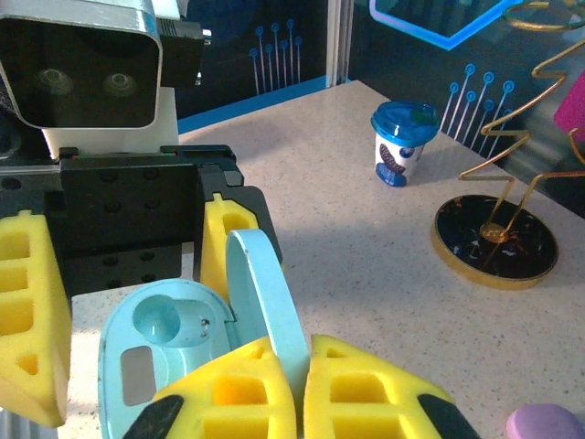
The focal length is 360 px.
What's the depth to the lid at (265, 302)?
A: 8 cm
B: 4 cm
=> A
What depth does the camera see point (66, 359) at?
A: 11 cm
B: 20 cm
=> A
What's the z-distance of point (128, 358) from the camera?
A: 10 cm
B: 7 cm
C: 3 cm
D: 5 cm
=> A
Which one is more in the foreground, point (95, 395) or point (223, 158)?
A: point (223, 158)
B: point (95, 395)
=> A
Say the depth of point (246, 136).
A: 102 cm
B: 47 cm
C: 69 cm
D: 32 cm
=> C
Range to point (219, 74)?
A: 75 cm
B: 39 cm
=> A
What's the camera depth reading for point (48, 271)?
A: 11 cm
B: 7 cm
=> A
